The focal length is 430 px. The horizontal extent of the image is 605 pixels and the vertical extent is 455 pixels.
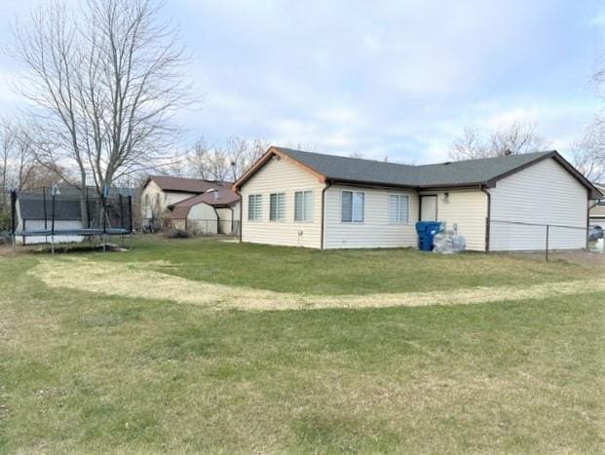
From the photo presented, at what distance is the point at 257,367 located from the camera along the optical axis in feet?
12.9

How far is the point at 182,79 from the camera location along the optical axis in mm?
20625

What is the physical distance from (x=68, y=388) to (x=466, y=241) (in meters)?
14.6

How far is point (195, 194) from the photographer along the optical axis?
38.0m

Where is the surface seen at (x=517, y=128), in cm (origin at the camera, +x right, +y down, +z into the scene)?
(1891, -873, 3784)

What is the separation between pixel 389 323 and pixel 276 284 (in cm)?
345

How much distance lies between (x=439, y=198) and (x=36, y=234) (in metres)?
15.0

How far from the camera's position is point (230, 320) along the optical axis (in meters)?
5.62

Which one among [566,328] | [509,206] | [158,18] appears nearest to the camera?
[566,328]

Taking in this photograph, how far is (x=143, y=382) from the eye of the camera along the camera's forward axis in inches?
141

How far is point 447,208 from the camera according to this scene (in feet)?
54.0

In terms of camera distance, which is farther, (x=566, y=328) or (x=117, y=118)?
(x=117, y=118)

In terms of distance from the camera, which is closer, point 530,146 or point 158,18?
point 158,18

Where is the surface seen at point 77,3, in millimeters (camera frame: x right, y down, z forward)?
(-9948, -9905, 19047)

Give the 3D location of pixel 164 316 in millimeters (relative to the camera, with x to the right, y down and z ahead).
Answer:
(-1874, 1201, 5836)

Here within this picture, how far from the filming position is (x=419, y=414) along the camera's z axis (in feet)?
10.1

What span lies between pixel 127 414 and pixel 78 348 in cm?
181

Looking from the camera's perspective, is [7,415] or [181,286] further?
[181,286]

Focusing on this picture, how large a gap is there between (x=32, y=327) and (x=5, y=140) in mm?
30043

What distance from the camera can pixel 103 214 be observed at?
17812 mm

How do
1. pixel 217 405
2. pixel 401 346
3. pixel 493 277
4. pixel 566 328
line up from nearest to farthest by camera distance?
pixel 217 405, pixel 401 346, pixel 566 328, pixel 493 277

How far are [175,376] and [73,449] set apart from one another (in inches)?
45.9

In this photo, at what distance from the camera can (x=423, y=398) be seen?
11.0ft
